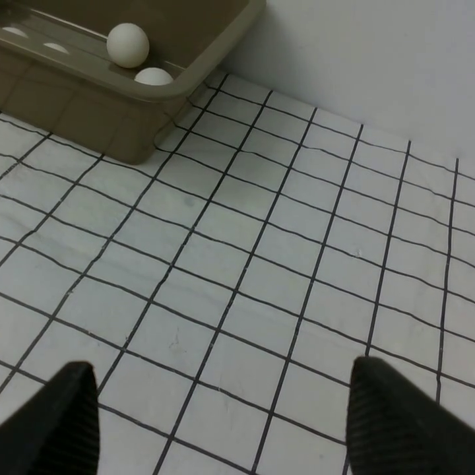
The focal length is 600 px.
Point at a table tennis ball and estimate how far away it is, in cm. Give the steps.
Position in the image: (126, 37)
Opposite edges: (106, 45), (148, 45)
Span in the image = 148 - 106 = 42 px
Real span ≈ 4.0 cm
Depth = focal length · real span / span in the image = 600 · 4.0 / 42 = 57.1 cm
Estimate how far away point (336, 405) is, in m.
0.361
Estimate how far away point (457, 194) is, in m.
0.540
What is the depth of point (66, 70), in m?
0.407
